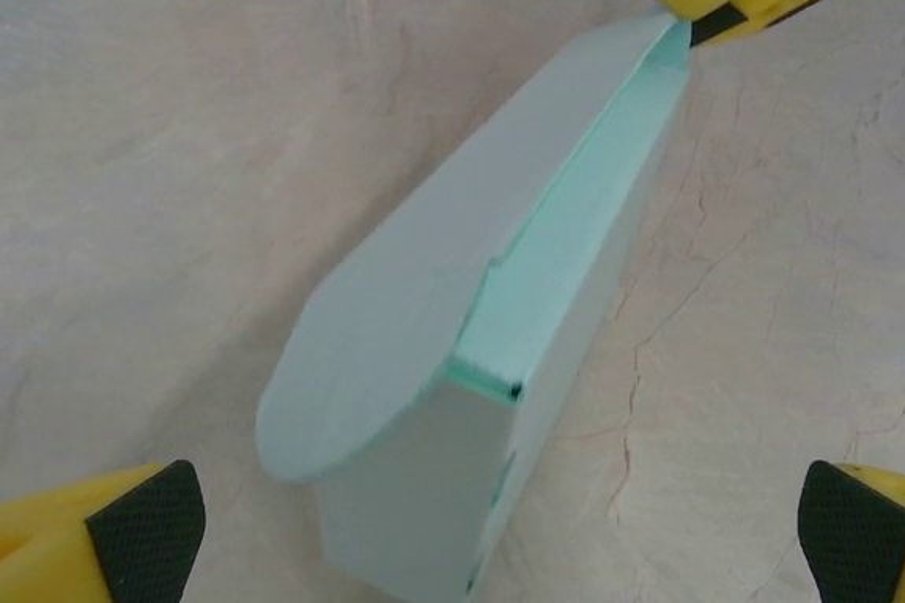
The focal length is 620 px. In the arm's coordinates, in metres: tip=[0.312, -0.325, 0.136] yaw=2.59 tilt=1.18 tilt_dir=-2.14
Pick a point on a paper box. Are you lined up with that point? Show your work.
Paper box: at (472, 295)
Spot straight below the gripper: below the picture
Offset right in the picture ≈ -0.005 m
Offset up in the picture ≈ 0.019 m
Picture right, in the arm's axes = (cos(yaw), sin(yaw)) = (cos(2.59), sin(2.59)) = (-0.852, 0.524)
Picture up, in the arm's axes = (-sin(yaw), cos(yaw)) = (-0.524, -0.852)
Move = offset right · picture right + offset up · picture up = -0.005 · (-0.852, 0.524) + 0.019 · (-0.524, -0.852) = (-0.006, -0.019) m
New position = tip + move = (0.312, -0.325) + (-0.006, -0.019) = (0.306, -0.344) m
Length of the move = √((-0.006)² + (-0.019)²) = 0.01992 m
Lined up (within 0.02 m)? 0.01992 < 0.02, so yes
